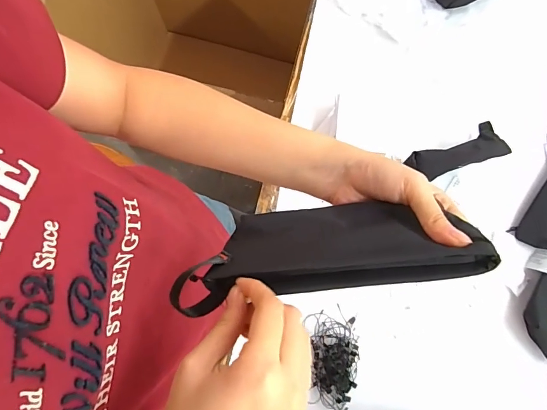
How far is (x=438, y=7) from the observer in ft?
2.104

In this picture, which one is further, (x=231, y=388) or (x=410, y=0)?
(x=410, y=0)

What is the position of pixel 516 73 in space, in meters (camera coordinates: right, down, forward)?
(0.438, -0.236, 0.632)

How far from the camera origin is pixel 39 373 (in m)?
0.197

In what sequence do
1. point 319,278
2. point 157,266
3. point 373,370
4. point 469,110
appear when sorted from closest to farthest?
point 319,278, point 157,266, point 373,370, point 469,110

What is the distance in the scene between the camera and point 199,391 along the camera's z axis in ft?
0.631

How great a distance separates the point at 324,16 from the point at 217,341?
2.122 feet

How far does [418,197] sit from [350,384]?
0.369 metres

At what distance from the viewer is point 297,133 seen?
31.6 centimetres

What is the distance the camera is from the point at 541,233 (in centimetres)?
55.3

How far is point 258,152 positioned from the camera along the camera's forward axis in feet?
1.037

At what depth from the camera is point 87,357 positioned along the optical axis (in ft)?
0.739

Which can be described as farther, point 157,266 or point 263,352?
point 157,266

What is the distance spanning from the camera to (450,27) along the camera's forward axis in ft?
2.108

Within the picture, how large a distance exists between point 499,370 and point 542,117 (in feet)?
1.420

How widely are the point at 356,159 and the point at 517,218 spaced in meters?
0.437

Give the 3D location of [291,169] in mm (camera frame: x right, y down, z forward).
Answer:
(16, -31, 316)

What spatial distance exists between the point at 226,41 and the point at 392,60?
3.032 feet

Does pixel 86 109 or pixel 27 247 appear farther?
pixel 86 109

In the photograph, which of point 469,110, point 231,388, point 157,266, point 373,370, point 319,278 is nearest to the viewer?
point 231,388

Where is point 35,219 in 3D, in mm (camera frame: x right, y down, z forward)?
(-124, 7, 195)

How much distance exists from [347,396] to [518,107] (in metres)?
0.563

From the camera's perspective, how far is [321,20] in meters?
0.678
